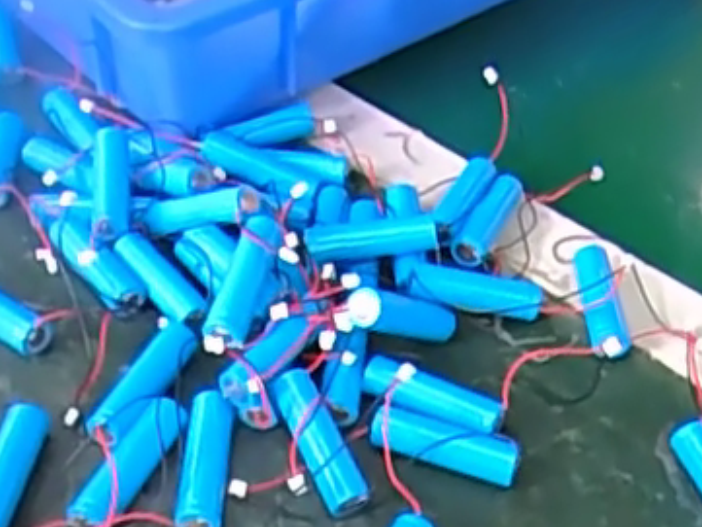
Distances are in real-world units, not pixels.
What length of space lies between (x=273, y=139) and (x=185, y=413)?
0.148 m

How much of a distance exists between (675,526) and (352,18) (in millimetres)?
264

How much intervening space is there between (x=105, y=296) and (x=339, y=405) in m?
0.102

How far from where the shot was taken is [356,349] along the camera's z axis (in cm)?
38.7

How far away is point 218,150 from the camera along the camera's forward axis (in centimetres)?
45.5

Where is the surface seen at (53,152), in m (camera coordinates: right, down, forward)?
(-0.125, -0.047, 0.477)

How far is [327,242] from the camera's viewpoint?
1.392ft

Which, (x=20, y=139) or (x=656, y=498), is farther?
(x=20, y=139)

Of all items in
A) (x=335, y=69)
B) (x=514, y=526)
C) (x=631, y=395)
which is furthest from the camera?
(x=335, y=69)

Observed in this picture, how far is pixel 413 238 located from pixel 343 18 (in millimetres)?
125

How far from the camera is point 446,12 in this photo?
21.56 inches

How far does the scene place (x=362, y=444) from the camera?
0.373 meters

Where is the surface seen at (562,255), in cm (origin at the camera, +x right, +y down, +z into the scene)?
(8.6, -0.3, 44.6)

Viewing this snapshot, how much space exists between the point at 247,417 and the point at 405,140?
0.561 feet

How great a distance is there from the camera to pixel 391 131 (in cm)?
50.1

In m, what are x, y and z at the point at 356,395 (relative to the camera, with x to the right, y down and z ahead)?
(0.002, 0.046, 0.385)

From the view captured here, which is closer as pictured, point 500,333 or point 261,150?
point 500,333

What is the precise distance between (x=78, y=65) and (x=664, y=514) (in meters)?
0.324

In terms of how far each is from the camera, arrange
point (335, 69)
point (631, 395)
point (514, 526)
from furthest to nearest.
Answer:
1. point (335, 69)
2. point (631, 395)
3. point (514, 526)

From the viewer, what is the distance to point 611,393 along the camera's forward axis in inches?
15.57

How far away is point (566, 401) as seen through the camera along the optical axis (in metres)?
0.391

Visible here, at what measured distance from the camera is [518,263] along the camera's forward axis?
0.441m

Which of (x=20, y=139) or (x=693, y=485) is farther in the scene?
(x=20, y=139)
